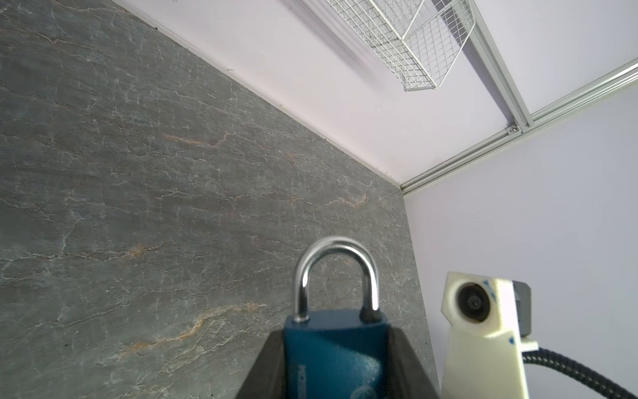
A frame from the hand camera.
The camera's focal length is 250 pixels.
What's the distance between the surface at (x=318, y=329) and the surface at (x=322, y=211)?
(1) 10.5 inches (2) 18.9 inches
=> (2)
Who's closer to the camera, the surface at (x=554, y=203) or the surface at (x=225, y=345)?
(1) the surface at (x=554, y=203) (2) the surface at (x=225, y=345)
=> (2)
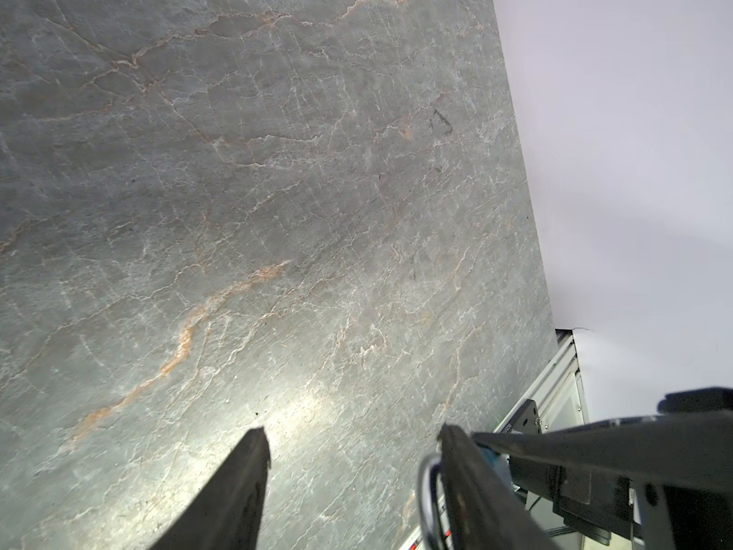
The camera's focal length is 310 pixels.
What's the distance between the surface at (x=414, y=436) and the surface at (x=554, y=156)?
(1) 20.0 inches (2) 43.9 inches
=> (1)
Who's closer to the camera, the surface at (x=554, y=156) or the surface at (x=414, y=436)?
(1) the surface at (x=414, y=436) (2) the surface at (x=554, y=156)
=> (1)
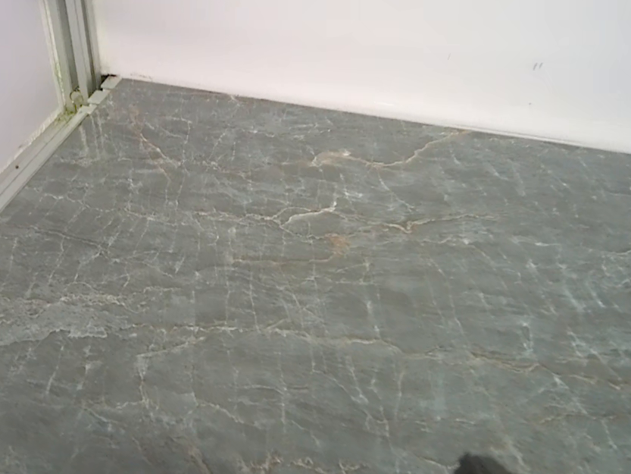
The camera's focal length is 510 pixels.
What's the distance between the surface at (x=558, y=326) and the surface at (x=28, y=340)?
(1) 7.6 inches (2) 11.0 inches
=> (2)
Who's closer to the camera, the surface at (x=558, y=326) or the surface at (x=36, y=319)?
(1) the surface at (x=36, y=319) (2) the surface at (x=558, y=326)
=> (1)
